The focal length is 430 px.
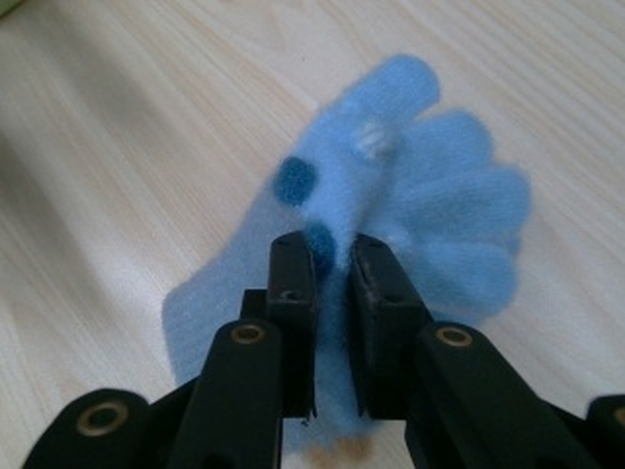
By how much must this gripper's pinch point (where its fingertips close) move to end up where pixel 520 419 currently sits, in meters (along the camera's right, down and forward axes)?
(0.024, 0.014, -0.060)

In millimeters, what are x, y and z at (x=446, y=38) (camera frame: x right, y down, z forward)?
(58, -86, 191)

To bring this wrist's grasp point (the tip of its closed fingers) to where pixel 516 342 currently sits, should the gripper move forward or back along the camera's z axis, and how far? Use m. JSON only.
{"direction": "forward", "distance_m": 0.046}

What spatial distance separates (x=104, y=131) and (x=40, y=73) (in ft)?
0.177

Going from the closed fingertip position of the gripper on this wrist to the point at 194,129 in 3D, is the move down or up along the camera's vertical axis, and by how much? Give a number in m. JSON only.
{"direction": "up", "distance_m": 0.057}

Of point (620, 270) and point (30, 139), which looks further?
point (30, 139)

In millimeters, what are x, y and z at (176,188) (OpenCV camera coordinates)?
(-61, -20, 185)

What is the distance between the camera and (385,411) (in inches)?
2.72

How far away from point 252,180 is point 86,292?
0.285ft

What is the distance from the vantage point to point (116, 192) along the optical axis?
187 mm

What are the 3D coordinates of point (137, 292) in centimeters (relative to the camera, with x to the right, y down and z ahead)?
(-7.4, 2.5, 17.5)

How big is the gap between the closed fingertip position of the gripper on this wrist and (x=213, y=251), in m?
0.077

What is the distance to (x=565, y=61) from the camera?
18.3 cm

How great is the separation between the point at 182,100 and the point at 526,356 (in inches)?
7.02

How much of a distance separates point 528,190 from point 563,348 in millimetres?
59

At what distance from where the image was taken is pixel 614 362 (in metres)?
0.155

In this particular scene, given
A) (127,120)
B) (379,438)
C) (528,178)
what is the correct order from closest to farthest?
(379,438)
(528,178)
(127,120)

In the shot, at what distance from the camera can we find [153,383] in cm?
16.5

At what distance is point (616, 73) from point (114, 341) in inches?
9.16

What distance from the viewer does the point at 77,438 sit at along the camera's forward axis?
4.9 cm

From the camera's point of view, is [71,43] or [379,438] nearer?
[379,438]

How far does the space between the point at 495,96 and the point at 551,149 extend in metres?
0.031

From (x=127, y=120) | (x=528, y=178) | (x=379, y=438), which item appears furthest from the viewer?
(x=127, y=120)

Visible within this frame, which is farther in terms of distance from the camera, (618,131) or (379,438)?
(618,131)

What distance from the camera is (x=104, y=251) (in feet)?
0.592

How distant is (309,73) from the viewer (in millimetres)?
193

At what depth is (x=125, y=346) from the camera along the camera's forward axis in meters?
0.170
